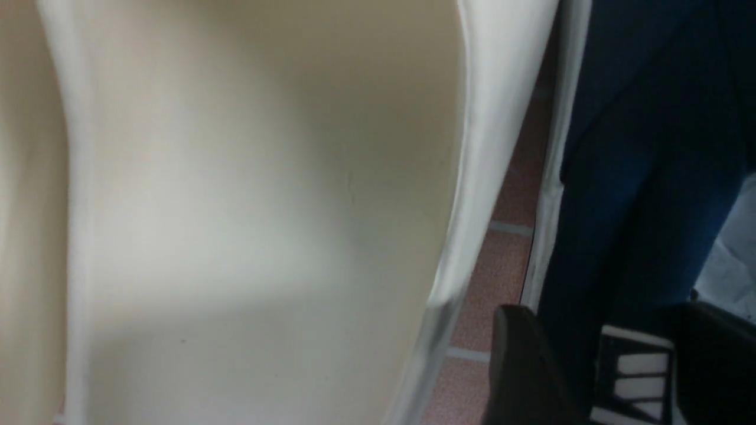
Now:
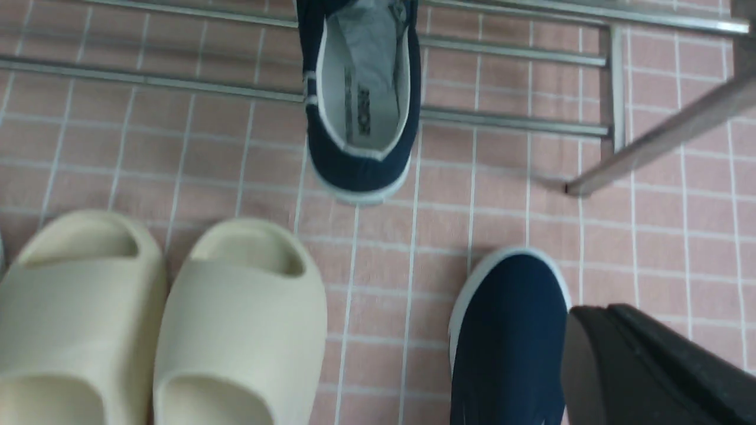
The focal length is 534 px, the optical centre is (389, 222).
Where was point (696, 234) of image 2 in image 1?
out of view
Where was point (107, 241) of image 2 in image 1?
out of view
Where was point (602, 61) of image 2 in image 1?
out of view
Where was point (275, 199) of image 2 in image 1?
out of view
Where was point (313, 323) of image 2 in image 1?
out of view
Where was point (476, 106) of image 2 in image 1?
out of view
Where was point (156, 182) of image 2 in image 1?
out of view
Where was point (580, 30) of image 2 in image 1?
out of view
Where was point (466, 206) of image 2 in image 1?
out of view
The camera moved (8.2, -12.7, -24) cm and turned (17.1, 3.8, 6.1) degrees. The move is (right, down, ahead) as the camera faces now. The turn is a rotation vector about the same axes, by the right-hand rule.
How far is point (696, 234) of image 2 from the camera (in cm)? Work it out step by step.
In image 1: out of view, so can't triangulate
Depth by eye ≈ 45.7 cm
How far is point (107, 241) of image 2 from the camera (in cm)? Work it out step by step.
In image 1: out of view, so can't triangulate
Depth by eye ≈ 39.9 cm
